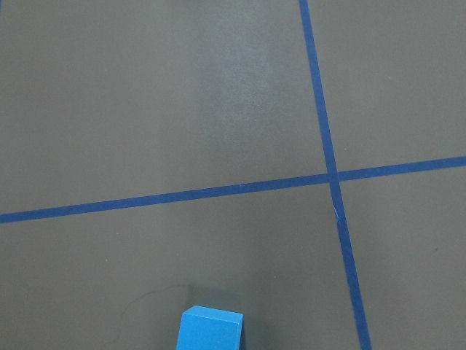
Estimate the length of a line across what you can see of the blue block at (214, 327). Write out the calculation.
Physical size ~ 4.6 cm
Edges: (179, 327), (242, 327)
Size in the image = 242 - 179 = 63 px
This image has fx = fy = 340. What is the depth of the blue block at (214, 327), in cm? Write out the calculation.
Depth = focal length * physical size / size in the image = 340 * 4.6 / 63 = 24.8 cm
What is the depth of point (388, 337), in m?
0.286
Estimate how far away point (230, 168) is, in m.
0.335
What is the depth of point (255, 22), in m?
0.380
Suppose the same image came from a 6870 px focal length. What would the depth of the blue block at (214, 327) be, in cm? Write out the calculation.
Depth = focal length * physical size / size in the image = 6870 * 4.6 / 63 = 501.6 cm
